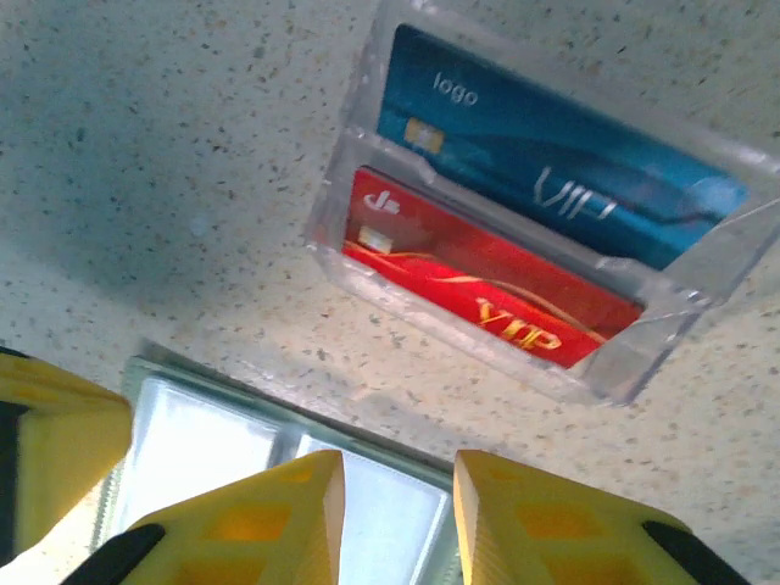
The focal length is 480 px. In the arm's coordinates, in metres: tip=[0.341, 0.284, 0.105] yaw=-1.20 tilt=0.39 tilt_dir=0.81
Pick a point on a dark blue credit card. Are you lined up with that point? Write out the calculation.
Dark blue credit card: at (538, 152)
Spot straight below the gripper: (439, 361)
Offset right in the image ≈ 0.029 m
Offset up in the image ≈ 0.067 m
Image right, in the arm's axes = (cos(yaw), sin(yaw)) = (cos(-1.20), sin(-1.20)) = (0.362, -0.932)
Image up, in the arm's axes = (-sin(yaw), cos(yaw)) = (0.932, 0.362)
Move = offset right × image right + offset up × image up = 0.029 × (0.362, -0.932) + 0.067 × (0.932, 0.362) = (0.073, -0.003) m
New position = tip + move = (0.341, 0.284) + (0.073, -0.003) = (0.414, 0.281) m
Distance to move = √(0.073² + (-0.003)²) = 0.073 m
Lined up (within 0.02 m)? 0.073 ≥ 0.02, so no
